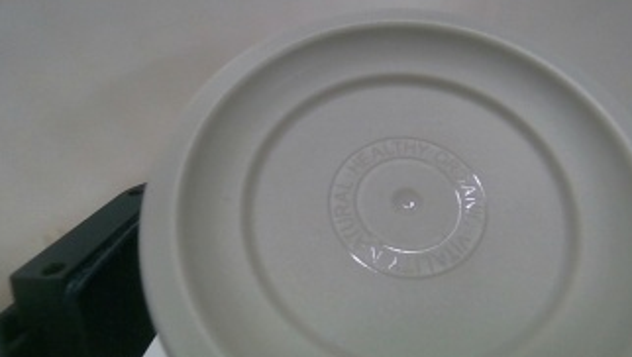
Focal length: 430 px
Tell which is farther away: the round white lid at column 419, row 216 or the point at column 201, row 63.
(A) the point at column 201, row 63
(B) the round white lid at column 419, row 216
(A) the point at column 201, row 63
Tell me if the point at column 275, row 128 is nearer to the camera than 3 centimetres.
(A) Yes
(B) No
(B) No
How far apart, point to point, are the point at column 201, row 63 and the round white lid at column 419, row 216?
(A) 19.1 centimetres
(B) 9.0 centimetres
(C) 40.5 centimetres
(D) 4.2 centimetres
(B) 9.0 centimetres
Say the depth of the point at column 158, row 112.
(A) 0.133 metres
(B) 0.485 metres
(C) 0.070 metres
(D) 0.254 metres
(A) 0.133 metres
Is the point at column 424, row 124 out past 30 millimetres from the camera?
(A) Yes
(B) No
(A) Yes
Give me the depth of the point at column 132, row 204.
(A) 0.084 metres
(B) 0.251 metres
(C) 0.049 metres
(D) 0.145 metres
(A) 0.084 metres
